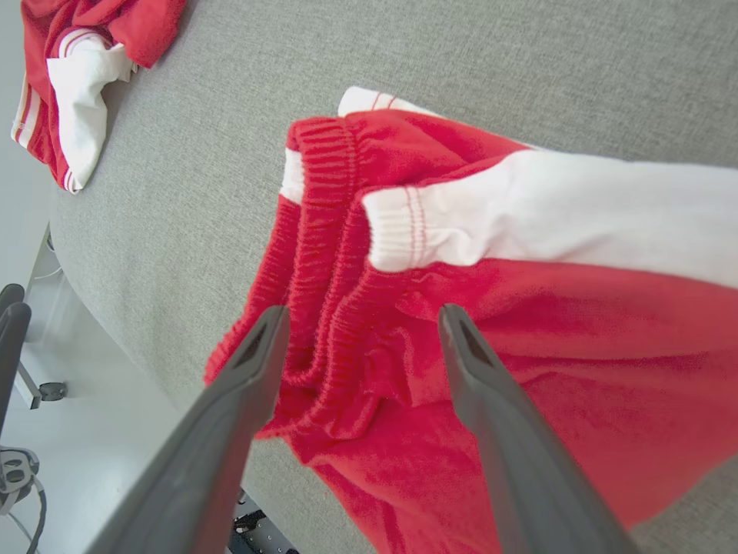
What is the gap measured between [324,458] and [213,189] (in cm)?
15.8

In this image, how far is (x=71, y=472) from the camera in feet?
3.065

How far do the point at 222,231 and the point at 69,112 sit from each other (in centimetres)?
17.1

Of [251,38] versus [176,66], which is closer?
[251,38]

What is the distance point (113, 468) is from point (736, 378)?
1.102 metres

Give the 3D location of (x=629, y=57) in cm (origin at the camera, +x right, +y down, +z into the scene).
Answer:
(8.6, -7.3, 12.0)

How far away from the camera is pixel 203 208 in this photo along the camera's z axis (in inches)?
8.82

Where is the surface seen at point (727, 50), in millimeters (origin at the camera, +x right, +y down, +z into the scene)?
(110, -70, 108)

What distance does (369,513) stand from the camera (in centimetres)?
15.5

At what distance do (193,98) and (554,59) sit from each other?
0.206 metres

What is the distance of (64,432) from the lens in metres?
0.959

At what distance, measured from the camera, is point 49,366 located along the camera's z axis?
1022mm

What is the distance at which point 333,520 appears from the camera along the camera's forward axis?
0.184 m

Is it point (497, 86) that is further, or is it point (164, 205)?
point (164, 205)

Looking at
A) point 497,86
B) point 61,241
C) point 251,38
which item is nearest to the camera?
point 497,86

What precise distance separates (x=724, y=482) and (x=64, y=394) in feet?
4.168

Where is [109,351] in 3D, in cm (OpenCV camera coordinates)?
(-62.1, 17.8, 90.2)

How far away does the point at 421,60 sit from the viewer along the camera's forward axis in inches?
6.12

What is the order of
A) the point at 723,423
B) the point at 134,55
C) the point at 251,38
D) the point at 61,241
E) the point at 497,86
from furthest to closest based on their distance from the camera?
1. the point at 61,241
2. the point at 134,55
3. the point at 251,38
4. the point at 497,86
5. the point at 723,423

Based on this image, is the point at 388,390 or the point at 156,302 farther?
the point at 156,302

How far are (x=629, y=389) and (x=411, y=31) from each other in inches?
6.28

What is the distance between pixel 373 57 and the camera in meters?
0.167

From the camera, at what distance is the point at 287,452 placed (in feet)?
0.644
